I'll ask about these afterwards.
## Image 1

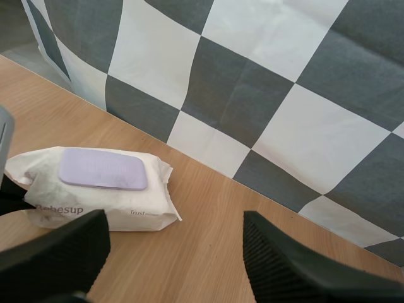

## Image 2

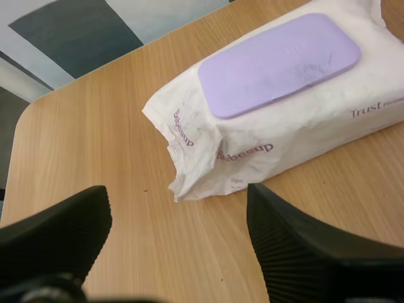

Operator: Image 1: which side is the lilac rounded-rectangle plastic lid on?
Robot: left
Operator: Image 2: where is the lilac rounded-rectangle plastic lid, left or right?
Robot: right
